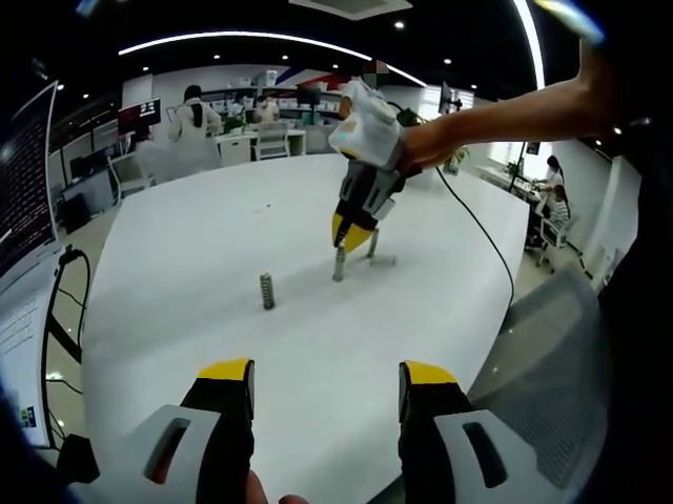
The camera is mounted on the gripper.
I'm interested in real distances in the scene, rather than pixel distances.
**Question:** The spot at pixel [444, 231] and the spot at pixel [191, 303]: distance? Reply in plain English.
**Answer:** The distance is about 589 millimeters.

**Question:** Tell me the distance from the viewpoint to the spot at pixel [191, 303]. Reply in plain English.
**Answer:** 281 millimeters.

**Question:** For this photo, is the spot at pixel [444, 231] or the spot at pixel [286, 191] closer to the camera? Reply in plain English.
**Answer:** The spot at pixel [444, 231] is nearer the lens.

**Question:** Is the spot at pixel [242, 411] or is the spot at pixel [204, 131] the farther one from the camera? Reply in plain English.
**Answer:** The spot at pixel [204, 131].

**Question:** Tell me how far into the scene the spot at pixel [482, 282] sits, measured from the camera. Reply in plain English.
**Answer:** 376 millimeters or so.

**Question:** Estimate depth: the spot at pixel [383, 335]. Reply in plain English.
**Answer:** Somewhere near 273 millimeters.

